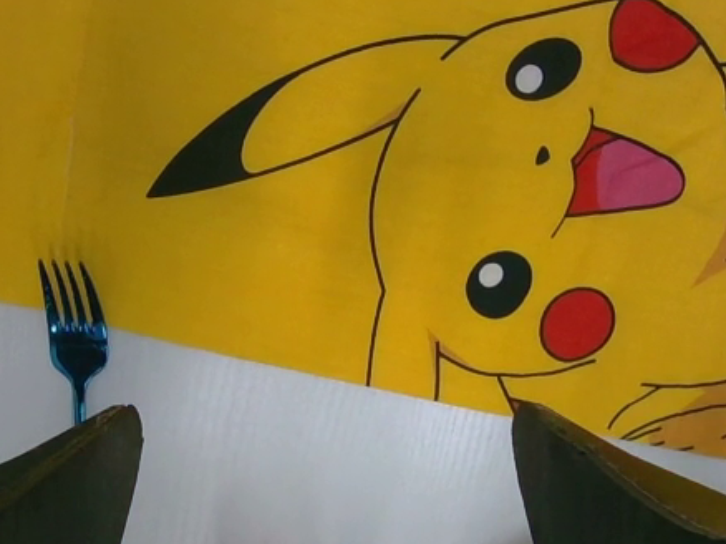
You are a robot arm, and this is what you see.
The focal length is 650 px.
Operator: Which side of the fingers is the fork at (77, 329) on, and how far over? Give it in centimetres. Reply in plain English.
Robot: Maybe 10.3 centimetres to the left.
Operator: Along the direction of approach, how far does the fork at (77, 329) lie ahead of the tips? Give it in centimetres. Reply in plain English.
Robot: 9.3 centimetres from the fingertips.
